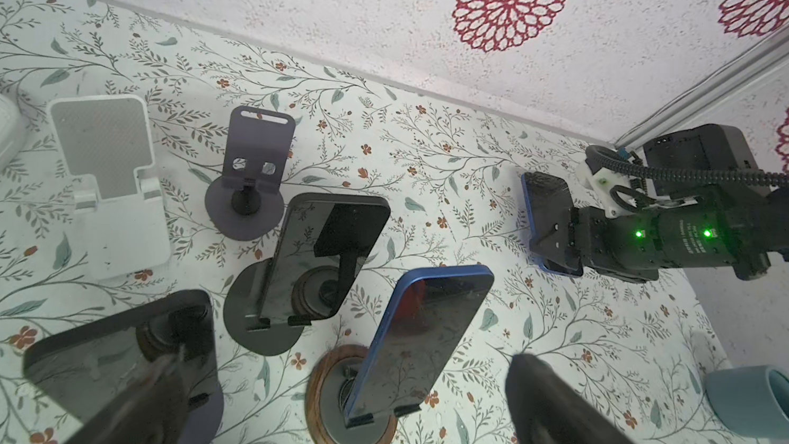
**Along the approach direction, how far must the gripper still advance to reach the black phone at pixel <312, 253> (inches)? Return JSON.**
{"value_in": 5.4}

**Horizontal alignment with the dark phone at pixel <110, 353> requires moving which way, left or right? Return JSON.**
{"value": "left"}

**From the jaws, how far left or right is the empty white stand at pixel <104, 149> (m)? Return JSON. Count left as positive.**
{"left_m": 0.203}

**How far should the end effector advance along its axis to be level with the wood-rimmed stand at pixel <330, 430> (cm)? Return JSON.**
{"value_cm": 11.8}

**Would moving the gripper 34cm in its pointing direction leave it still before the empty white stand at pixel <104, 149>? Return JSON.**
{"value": false}

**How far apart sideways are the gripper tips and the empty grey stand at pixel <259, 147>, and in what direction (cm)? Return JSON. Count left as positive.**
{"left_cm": 9.1}

